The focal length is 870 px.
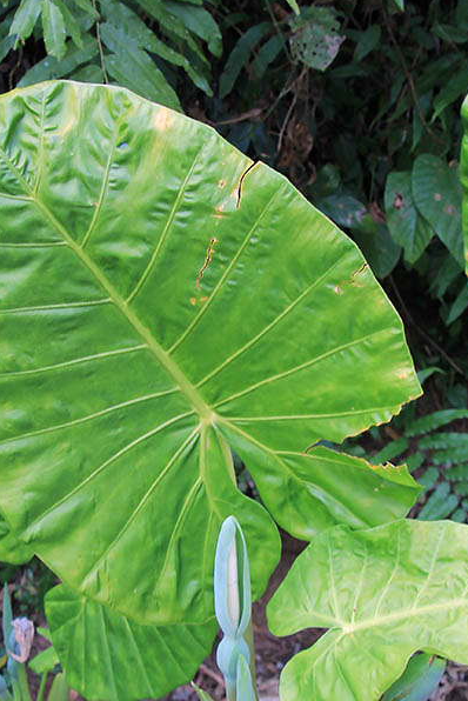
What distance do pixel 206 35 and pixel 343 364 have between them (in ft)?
3.17

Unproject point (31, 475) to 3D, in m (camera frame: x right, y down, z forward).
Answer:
(-0.22, 0.14, 0.94)

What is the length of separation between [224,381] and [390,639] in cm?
35

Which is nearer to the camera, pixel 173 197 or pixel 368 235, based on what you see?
pixel 173 197

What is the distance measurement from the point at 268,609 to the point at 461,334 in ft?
5.17

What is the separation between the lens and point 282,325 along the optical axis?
1004 millimetres

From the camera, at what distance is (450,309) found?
7.62 feet

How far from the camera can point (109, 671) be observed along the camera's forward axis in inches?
50.9

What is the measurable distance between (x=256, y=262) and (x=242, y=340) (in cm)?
9

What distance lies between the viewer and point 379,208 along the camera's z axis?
2.23 meters

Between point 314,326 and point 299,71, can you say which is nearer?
point 314,326

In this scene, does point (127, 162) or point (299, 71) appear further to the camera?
point (299, 71)

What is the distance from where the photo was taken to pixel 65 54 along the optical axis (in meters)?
1.62

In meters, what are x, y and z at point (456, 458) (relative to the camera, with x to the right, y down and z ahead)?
(0.54, 0.26, 2.11)

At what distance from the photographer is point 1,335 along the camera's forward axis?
0.92 meters

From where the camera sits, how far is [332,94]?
87.4 inches

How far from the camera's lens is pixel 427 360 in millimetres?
2396

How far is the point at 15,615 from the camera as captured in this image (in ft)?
6.70

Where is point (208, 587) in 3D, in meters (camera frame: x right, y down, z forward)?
(-0.03, 0.30, 1.06)

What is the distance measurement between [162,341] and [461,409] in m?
1.28

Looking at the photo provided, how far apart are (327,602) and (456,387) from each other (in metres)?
1.47
